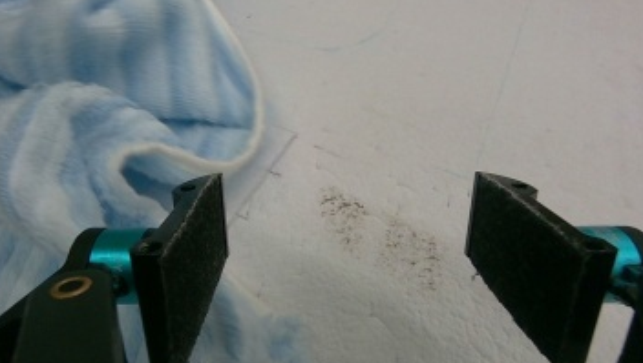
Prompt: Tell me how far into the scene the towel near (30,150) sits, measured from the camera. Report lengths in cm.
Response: 12.6 centimeters from the camera.

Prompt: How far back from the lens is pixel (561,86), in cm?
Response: The camera is 20.1 centimeters from pixel (561,86).

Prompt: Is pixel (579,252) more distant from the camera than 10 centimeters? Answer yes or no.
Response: no

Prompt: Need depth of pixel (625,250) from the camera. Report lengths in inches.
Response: 2.9 inches.

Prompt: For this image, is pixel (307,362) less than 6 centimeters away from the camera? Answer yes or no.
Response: no

